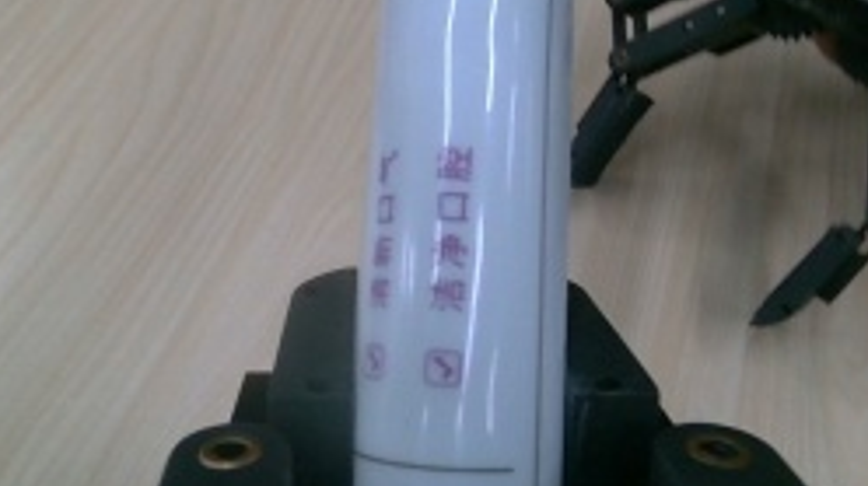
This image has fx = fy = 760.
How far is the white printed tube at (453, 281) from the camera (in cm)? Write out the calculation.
Real size ≈ 2.1 cm
Edge pixels: (360, 277), (566, 286)
Size in the image = √((566 − 360)² + (286 − 277)²) = 206 px
Depth = focal length × real size / size in the image = 760 × 2.1 / 206 = 7.7 cm
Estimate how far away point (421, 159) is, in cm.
7.6
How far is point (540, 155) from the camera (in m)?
0.076
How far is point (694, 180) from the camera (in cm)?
29.5
